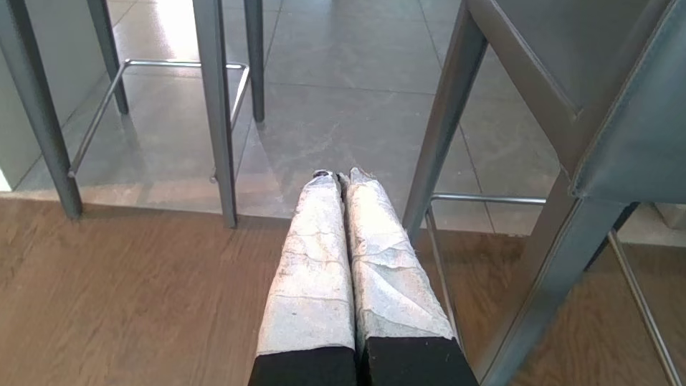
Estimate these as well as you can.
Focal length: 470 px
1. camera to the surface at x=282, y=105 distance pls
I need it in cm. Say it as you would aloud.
One hundred thirty-seven centimetres.
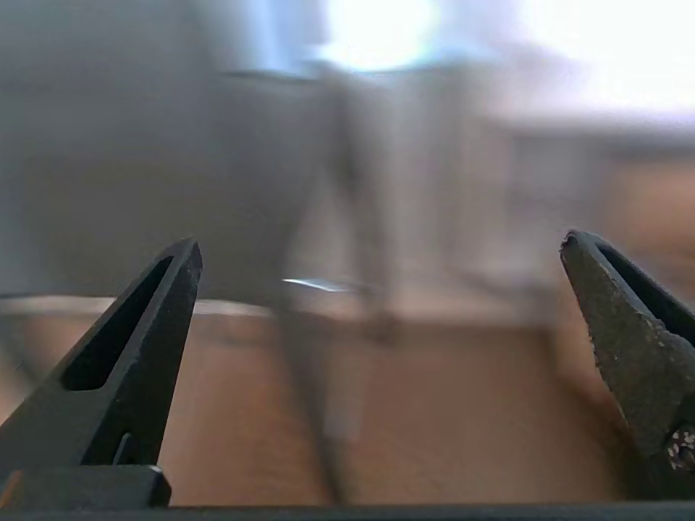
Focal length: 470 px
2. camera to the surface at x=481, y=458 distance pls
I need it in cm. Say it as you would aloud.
Seventy-seven centimetres.
